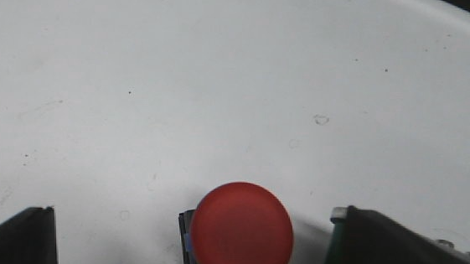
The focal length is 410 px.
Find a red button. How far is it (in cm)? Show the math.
Location: (241, 230)
Edge pixels: (191, 235), (292, 235)
Size in pixels = 292 − 191 = 101 px
Actual size ≈ 3.8 cm
Depth = focal length × actual size ÷ size in pixels = 410 × 3.8 ÷ 101 = 15.4 cm
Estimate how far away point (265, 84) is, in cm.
25.4
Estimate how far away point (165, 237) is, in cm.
22.1
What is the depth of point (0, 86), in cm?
23.4
